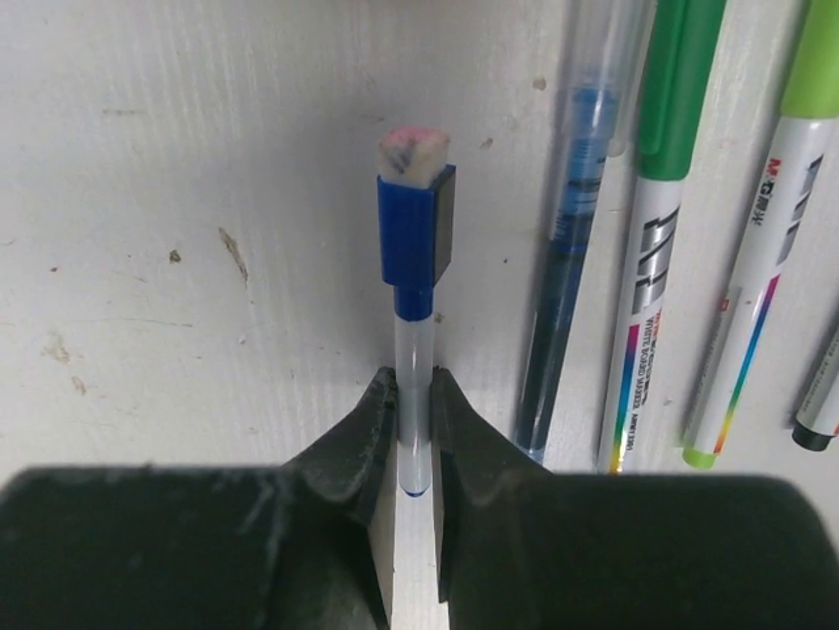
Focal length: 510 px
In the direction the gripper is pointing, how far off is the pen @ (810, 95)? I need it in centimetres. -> approx. 1.9 centimetres
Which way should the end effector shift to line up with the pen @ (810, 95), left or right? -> right
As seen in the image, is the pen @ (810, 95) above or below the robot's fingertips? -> above
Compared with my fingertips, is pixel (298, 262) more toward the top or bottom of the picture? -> top
